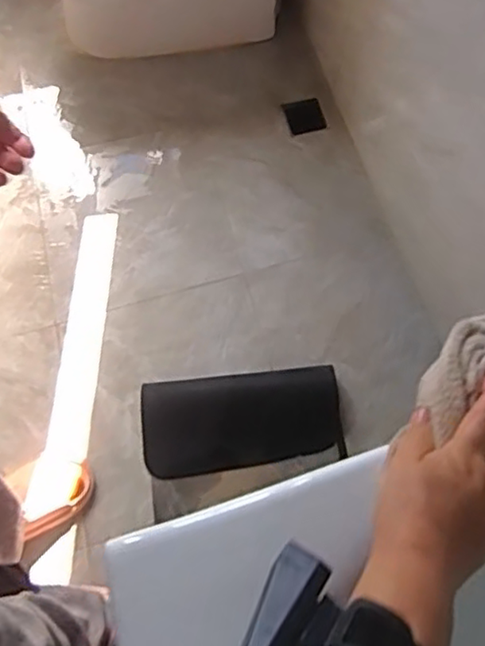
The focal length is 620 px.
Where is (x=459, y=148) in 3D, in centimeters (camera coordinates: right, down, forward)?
(35.8, -29.0, 96.6)

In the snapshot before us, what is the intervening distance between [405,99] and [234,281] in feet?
1.700

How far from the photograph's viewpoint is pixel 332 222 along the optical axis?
4.436ft

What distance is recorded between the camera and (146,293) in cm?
131.9

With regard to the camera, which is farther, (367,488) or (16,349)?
(16,349)

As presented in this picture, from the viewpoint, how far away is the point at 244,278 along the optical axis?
1.338 metres

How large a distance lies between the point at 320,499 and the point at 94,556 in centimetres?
82.5

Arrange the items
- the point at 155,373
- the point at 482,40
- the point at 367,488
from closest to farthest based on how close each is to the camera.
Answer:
the point at 367,488 → the point at 482,40 → the point at 155,373

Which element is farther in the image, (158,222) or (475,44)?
(158,222)

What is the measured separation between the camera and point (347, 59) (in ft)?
4.229

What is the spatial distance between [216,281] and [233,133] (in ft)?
1.170

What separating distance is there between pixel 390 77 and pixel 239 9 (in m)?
0.456

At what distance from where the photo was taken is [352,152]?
4.529 ft

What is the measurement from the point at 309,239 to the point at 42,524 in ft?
2.356

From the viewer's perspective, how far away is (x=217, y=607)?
1.551 ft

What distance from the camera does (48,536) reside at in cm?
118.7

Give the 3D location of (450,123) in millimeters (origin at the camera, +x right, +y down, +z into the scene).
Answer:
(345, -332, 959)

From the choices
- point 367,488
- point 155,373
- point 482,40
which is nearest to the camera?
point 367,488

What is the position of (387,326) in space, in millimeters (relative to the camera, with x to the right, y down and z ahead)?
(296, -11, 1291)

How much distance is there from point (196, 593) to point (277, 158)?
1.074m

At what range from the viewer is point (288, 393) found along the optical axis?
1267 millimetres

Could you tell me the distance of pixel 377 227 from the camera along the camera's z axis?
4.383ft
